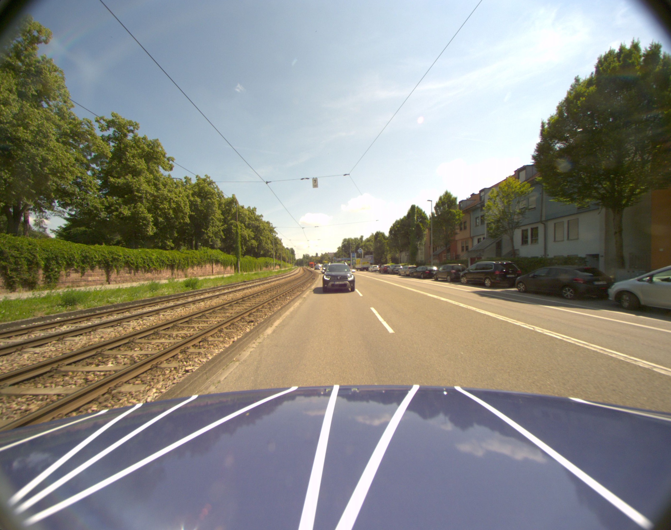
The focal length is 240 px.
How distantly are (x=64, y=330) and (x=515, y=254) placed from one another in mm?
26592

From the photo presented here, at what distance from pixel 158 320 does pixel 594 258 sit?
1016 inches

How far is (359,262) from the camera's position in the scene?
64.4 m

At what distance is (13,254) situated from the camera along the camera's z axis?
11.5 meters

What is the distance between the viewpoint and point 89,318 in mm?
7650

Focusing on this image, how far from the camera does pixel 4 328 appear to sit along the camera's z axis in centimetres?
580

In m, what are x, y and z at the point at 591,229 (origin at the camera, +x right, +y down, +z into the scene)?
(17.73, -2.67, 16.39)

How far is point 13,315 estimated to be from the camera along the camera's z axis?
6.57 metres

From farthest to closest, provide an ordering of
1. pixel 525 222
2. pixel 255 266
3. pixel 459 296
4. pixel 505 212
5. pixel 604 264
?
pixel 255 266 > pixel 525 222 > pixel 505 212 > pixel 604 264 > pixel 459 296

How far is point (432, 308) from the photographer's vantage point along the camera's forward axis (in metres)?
8.23

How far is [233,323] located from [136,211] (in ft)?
71.3

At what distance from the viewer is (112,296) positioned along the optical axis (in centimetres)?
968

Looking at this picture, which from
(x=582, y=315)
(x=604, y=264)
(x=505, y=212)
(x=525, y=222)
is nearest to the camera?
(x=582, y=315)

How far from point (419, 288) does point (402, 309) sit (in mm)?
7285

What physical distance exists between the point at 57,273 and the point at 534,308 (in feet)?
77.5

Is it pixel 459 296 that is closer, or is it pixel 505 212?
pixel 459 296

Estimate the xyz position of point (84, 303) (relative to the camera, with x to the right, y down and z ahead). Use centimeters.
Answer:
(-855, 123, 798)

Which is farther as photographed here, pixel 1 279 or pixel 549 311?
pixel 1 279

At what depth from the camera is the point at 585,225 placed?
16.8m

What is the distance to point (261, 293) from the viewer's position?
1339 centimetres

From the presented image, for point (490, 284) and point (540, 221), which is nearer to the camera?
point (490, 284)

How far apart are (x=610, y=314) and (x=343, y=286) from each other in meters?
10.6

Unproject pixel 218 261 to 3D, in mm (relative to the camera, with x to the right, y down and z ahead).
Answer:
(-16433, -833, 32848)
